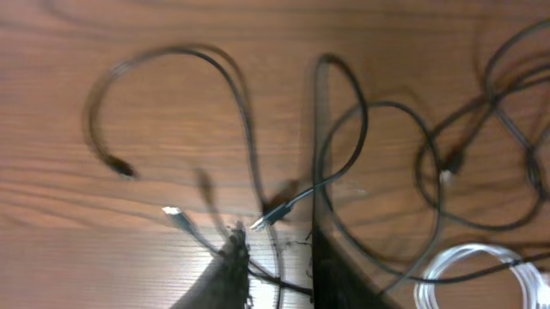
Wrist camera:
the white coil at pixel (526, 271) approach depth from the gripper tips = 4.5 inches
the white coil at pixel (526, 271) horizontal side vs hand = right
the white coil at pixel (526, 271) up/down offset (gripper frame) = 5.1 inches down
